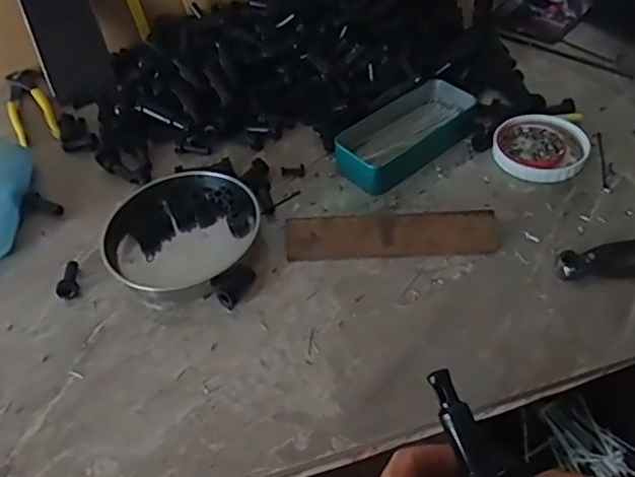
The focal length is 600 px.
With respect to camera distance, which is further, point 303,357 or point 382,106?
point 382,106

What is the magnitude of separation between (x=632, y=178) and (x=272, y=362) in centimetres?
39.1

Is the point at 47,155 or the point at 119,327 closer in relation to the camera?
the point at 119,327

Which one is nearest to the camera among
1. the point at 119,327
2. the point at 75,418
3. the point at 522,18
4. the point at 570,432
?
the point at 75,418

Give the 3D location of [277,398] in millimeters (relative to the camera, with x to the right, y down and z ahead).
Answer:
(-30, 119, 447)

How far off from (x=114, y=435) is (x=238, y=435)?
0.092 m

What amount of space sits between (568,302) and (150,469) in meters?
0.344

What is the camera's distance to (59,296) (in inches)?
20.69

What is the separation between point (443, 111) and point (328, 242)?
230 millimetres

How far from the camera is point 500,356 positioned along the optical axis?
0.455 m

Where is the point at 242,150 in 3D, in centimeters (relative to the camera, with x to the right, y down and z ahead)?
(-8.1, -9.5, 65.1)

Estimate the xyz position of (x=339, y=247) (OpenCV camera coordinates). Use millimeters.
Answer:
(19, 8, 535)

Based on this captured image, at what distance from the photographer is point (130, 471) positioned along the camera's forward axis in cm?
41.4

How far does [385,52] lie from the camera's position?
67.8cm

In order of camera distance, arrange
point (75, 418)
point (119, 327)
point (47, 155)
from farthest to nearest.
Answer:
point (47, 155), point (119, 327), point (75, 418)

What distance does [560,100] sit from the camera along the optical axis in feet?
2.153

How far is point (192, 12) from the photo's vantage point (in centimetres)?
79.1

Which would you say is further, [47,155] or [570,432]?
[570,432]

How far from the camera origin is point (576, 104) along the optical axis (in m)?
0.661

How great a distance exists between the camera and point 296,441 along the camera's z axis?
0.423 meters

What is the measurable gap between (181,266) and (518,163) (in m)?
0.339

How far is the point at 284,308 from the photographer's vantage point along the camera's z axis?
50.2 cm

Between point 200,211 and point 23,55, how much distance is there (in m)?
0.390
